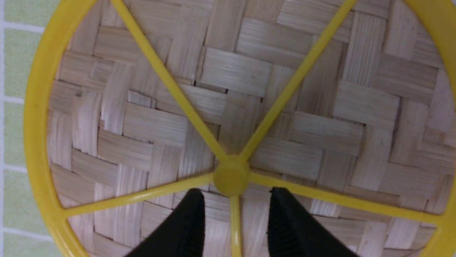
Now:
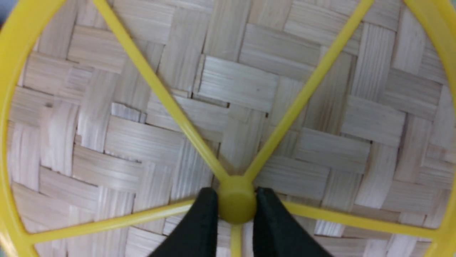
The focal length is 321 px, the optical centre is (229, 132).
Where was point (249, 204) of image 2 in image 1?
moved
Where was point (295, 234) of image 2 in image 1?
on the gripper
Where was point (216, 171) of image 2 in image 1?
moved
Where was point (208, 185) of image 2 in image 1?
moved
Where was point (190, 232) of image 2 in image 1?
on the gripper
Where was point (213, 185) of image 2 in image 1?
moved
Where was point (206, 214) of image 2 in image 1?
on the gripper
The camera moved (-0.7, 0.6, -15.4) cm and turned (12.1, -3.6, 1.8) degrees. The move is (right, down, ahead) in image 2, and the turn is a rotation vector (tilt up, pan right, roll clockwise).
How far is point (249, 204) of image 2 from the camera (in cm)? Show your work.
In image 1: it moved, so can't triangulate
Depth by eye ≈ 11.3 cm
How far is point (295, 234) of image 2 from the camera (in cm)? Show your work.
In image 1: it moves with the camera, so can't triangulate
Depth by eye ≈ 8.4 cm
